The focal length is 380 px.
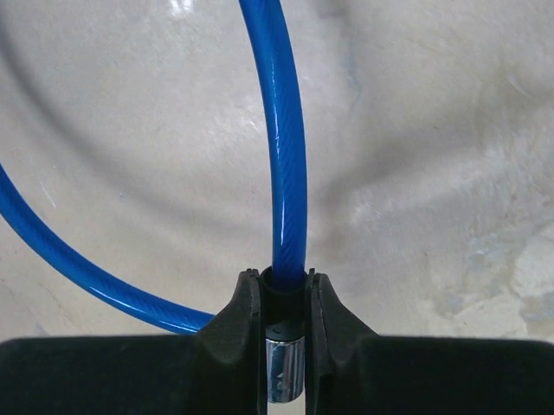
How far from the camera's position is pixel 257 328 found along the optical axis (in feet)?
0.34

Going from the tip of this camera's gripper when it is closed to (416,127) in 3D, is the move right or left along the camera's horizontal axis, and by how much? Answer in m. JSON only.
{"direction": "right", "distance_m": 0.055}

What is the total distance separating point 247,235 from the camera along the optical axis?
0.21 meters

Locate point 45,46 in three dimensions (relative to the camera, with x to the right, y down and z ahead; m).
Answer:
(-0.117, -0.082, 0.195)

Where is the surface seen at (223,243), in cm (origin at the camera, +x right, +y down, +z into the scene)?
(-3.0, 2.1, 21.8)

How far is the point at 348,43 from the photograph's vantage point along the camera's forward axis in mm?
150

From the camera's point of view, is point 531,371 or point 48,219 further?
point 48,219

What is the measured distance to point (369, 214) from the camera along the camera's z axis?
7.14 inches

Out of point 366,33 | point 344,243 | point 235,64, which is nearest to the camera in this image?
point 366,33

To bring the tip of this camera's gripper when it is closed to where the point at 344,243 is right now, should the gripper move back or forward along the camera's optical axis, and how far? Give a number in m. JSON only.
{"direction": "forward", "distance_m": 0.047}

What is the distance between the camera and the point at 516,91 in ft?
0.45

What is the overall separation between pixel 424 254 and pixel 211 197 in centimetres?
11.4

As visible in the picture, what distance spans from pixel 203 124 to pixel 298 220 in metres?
0.09

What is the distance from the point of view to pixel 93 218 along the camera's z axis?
0.24 meters

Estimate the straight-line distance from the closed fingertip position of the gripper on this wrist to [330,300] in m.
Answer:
0.03

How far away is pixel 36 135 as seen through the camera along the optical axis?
0.737 ft

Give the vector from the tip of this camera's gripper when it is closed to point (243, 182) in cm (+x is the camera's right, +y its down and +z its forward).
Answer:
(-2.1, -5.0, 4.9)

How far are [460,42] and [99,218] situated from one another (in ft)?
0.72

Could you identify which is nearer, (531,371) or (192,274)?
(531,371)

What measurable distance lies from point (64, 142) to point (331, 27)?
16.4 centimetres

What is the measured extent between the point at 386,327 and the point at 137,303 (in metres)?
0.13

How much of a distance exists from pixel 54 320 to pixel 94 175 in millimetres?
162

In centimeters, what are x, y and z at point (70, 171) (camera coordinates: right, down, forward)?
(-12.4, -2.1, 23.0)

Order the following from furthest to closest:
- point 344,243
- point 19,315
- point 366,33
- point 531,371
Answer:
point 19,315
point 344,243
point 366,33
point 531,371

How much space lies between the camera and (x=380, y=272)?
0.637 feet

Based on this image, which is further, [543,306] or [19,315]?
[19,315]

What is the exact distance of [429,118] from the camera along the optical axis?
0.15 metres
